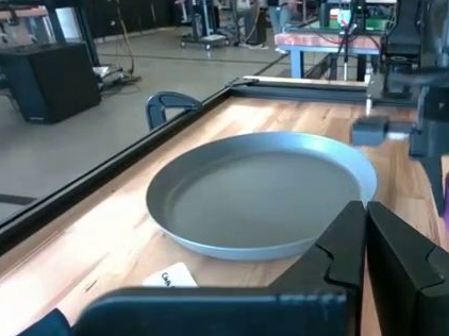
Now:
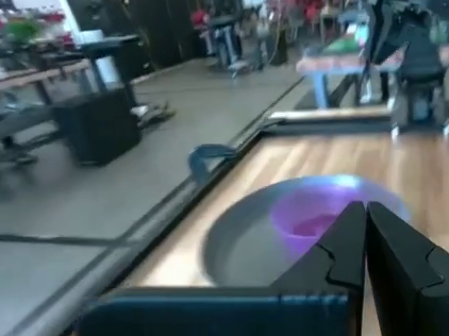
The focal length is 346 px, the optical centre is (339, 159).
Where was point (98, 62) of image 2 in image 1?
[58, 12]
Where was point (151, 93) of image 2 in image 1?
[116, 55]
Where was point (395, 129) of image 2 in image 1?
[369, 100]
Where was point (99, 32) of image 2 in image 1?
out of view
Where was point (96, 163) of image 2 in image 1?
[44, 120]
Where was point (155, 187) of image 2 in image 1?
[111, 152]
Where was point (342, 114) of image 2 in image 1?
[316, 82]
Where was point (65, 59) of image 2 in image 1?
[19, 2]
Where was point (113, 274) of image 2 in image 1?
[43, 206]
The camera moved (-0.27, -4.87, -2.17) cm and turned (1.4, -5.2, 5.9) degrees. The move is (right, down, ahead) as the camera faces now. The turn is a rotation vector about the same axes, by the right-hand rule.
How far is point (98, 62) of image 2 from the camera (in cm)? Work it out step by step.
Match in image 1: (58, 12)
Lens distortion: small
Corrected for the turn = (58, 12) rotated by (-1.4, 5.2, -5.9) degrees = (97, 57)
Shift in y = 57 − 62 = -5 px, too small to triangulate
Depth by eye ≈ 353.6 cm
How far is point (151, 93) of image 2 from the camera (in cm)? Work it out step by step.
Match in image 1: (116, 55)
Lens distortion: small
Corrected for the turn = (116, 55) rotated by (-1.4, 5.2, -5.9) degrees = (151, 90)
Shift in y = 90 − 93 = -3 px, too small to triangulate
Depth by eye ≈ 472.0 cm
